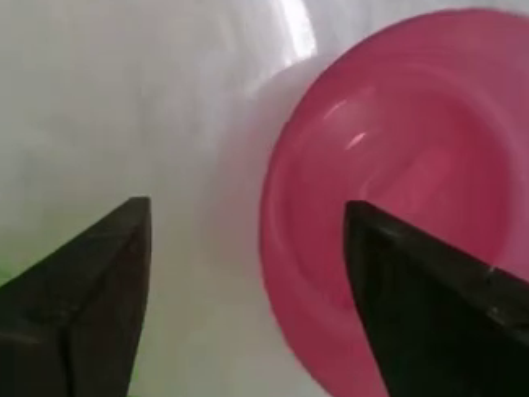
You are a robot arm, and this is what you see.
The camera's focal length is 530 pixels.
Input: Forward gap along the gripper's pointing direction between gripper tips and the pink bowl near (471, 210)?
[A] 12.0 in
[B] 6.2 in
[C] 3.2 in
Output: [C]
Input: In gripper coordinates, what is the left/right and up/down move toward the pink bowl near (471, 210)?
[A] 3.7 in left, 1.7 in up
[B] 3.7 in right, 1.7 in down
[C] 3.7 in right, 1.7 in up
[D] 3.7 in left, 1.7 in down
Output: [B]
